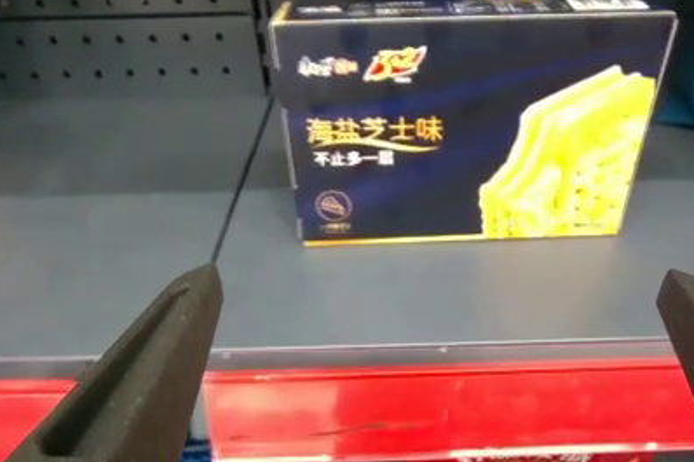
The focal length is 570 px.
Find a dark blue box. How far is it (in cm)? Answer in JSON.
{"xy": [469, 119], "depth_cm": 25.5}
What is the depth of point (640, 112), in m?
0.255
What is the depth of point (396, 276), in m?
0.272
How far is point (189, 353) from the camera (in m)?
0.102
